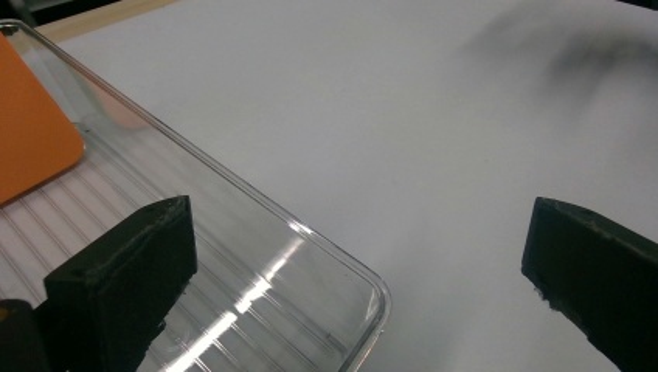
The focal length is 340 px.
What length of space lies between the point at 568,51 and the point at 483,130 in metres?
0.19

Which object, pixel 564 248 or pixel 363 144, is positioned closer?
pixel 564 248

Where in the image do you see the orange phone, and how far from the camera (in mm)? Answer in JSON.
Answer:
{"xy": [30, 132], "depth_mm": 188}

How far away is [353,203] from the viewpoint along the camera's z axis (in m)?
0.21

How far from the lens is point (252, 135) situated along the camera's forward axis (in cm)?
24.5

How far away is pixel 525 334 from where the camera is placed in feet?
0.55

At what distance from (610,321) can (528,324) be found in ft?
0.40

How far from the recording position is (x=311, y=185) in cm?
21.9

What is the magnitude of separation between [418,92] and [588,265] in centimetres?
24.4

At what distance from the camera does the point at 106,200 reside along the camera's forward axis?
0.20 metres

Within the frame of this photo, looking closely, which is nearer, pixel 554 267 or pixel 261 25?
pixel 554 267

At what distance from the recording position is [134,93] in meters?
0.27

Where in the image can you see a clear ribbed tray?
[233, 272]

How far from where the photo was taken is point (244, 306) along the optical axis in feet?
0.55

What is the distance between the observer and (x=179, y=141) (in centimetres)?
23.4

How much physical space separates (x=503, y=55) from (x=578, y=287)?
339 millimetres

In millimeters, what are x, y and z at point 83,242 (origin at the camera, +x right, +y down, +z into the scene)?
(-135, 31, 184)

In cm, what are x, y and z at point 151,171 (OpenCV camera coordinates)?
(-11.6, -1.0, 21.9)
